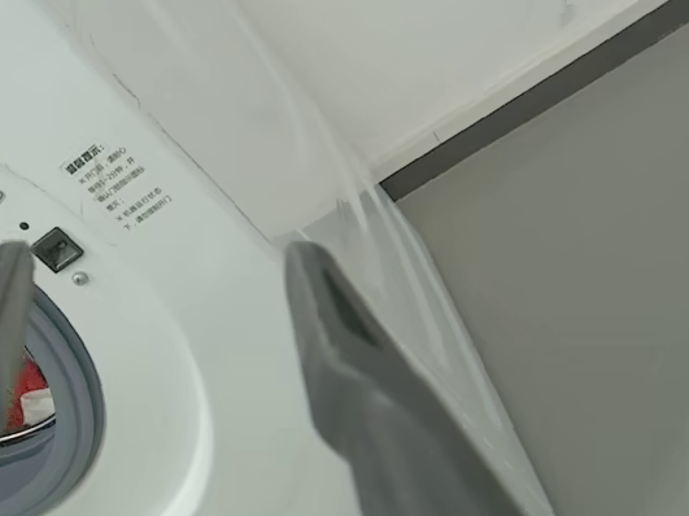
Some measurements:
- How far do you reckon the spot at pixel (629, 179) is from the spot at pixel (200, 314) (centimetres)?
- Somewhere around 63.2 centimetres.
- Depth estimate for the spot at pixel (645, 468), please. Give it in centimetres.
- It's 61.4 centimetres away.
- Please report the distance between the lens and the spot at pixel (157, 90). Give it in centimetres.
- Depth: 30.2 centimetres.
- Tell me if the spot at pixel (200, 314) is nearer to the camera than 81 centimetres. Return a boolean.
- true
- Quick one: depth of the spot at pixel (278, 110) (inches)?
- The depth is 22.7 inches.
